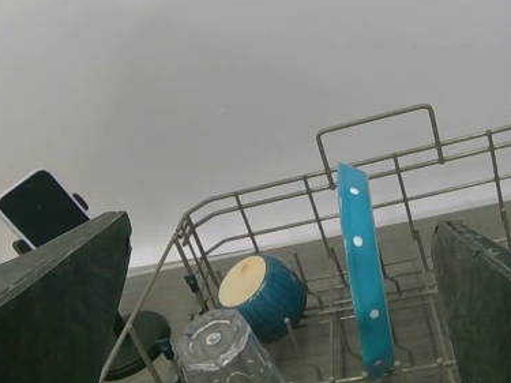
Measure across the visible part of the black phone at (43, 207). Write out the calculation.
True size: about 7.1 cm
Opposite edges: (17, 234), (63, 188)
Apparent size = sqrt((63 - 17)^2 + (234 - 188)^2) = 65 px
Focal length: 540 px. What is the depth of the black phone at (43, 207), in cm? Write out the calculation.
Distance = focal length * true size / apparent size = 540 * 7.1 / 65 = 59.0 cm
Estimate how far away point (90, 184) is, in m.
0.843
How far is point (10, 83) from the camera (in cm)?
77.9
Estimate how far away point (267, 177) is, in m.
0.806
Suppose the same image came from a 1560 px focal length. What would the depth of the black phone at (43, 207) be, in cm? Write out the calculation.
Distance = focal length * true size / apparent size = 1560 * 7.1 / 65 = 170.4 cm
